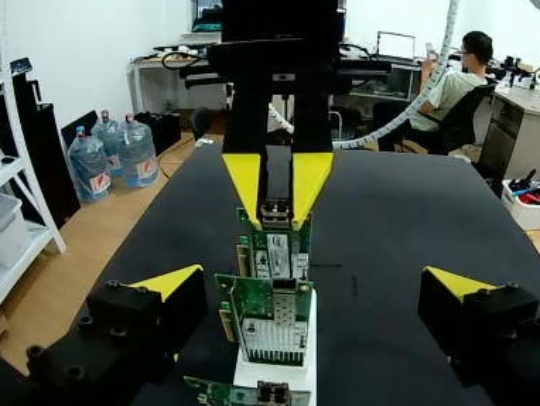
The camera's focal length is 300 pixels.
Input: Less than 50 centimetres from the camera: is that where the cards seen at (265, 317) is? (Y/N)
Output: Y
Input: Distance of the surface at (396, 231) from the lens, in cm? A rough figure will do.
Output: In this image, the depth of the surface at (396, 231) is roughly 44 centimetres.
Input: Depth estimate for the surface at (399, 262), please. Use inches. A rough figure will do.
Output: Measured from the camera, the surface at (399, 262) is 15 inches away.
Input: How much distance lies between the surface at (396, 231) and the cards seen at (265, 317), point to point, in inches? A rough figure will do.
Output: The 3D distance between the surface at (396, 231) and the cards seen at (265, 317) comes to 12 inches.
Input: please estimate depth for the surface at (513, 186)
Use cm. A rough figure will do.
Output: From where the picture was taken, the surface at (513, 186) is about 144 centimetres away.
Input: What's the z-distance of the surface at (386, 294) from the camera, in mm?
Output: The z-distance from the camera to the surface at (386, 294) is 344 millimetres.
